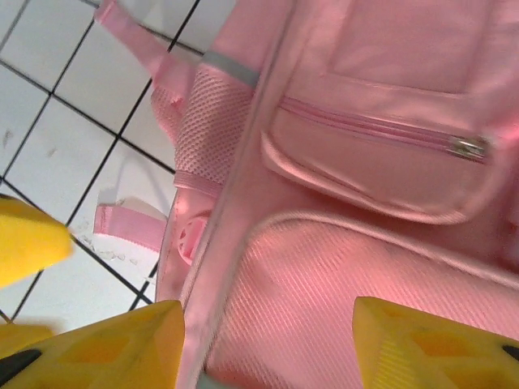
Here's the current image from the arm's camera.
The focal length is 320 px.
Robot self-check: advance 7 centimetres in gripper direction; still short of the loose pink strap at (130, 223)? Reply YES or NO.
YES
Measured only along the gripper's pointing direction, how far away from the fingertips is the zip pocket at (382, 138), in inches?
3.4 inches
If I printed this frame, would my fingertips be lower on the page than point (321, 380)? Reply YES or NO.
NO
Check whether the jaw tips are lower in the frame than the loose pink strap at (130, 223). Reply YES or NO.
YES
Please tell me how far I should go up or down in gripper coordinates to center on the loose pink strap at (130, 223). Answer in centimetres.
6.9 centimetres down
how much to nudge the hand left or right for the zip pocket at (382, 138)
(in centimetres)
5.9 centimetres to the right
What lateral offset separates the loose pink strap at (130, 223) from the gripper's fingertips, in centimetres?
11.3 centimetres to the left
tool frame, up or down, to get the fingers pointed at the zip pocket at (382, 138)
up
